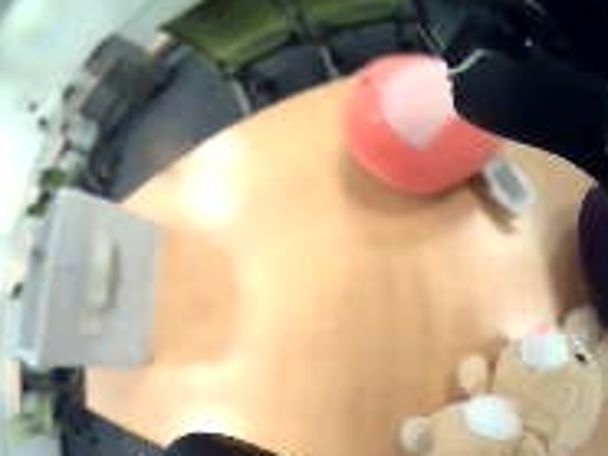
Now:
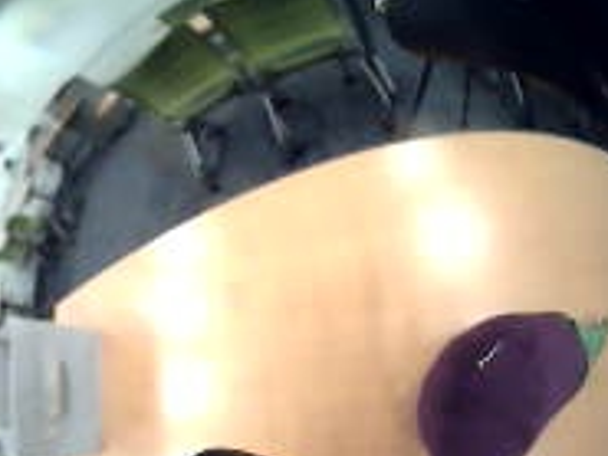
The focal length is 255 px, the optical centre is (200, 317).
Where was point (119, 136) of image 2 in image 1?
[159, 93]
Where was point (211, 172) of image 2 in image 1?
hidden
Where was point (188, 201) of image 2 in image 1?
hidden
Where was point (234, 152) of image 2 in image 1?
hidden
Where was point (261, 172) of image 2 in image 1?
hidden
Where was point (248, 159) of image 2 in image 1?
hidden
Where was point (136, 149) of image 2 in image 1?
[178, 103]
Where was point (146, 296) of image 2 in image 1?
[228, 167]
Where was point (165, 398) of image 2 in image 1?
[255, 274]
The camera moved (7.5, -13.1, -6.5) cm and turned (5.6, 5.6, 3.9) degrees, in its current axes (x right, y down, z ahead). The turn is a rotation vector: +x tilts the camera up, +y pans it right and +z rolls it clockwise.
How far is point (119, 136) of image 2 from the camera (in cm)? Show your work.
Same point in image 1: (159, 93)
Lens distortion: too large to triangulate
Depth: about 213.8 cm
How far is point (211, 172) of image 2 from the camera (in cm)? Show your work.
Same point in image 1: hidden, so can't triangulate
Depth: about 131.5 cm
